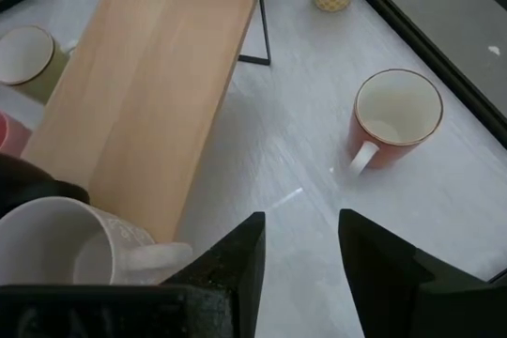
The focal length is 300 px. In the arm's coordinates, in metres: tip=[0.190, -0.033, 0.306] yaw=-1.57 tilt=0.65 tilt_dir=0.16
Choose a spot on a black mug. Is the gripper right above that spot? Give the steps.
Black mug: at (8, 182)
Going straight down, the gripper lands at: (306, 250)
Error right in the picture ≈ -0.232 m
Error up in the picture ≈ 0.045 m
Picture right, in the arm's axes = (cos(yaw), sin(yaw)) = (cos(-1.57), sin(-1.57)) = (0.001, -1.000)
Picture up, in the arm's axes = (-sin(yaw), cos(yaw)) = (1.000, 0.001)
Move = error right × picture right + error up × picture up = -0.232 × (0.001, -1.000) + 0.045 × (1.000, 0.001) = (0.045, 0.232) m
New position = tip + move = (0.190, -0.033) + (0.045, 0.232) = (0.235, 0.199) m
Distance to move = √(0.045² + 0.232²) = 0.236 m
Lined up (within 0.02 m)? 0.236 ≥ 0.02, so no
